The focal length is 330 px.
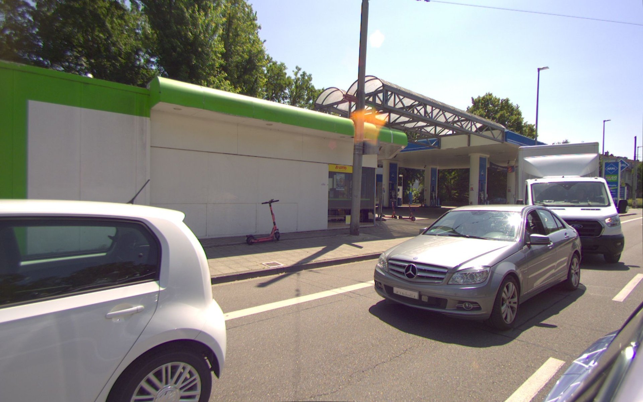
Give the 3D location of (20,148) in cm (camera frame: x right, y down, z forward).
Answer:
(-600, -95, 672)

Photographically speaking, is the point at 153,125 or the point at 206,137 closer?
the point at 153,125

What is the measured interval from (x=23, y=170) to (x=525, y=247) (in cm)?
912

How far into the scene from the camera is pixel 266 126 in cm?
1057

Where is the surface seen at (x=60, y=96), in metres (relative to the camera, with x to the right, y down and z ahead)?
(-5.51, -2.08, 7.12)

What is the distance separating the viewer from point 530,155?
10863 mm

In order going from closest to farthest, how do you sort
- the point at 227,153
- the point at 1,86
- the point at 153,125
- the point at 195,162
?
the point at 1,86 → the point at 153,125 → the point at 195,162 → the point at 227,153

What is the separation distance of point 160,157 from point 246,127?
8.73ft

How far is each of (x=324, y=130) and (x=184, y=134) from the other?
4.26 metres

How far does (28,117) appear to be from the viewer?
679cm

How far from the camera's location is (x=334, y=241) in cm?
1019

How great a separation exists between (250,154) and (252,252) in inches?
131

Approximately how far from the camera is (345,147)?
12.8 metres

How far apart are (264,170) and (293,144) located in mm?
1436

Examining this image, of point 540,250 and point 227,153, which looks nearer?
point 540,250

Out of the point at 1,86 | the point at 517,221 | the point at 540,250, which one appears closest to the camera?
the point at 540,250

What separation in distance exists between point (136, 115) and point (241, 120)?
2799mm

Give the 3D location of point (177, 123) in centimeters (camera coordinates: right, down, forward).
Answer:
(-373, -190, 888)

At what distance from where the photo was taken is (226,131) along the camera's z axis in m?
9.77

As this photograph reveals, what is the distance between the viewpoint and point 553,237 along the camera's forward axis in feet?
16.5

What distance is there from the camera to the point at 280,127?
421 inches

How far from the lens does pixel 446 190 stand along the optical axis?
5952 cm

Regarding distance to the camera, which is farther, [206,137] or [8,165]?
[206,137]
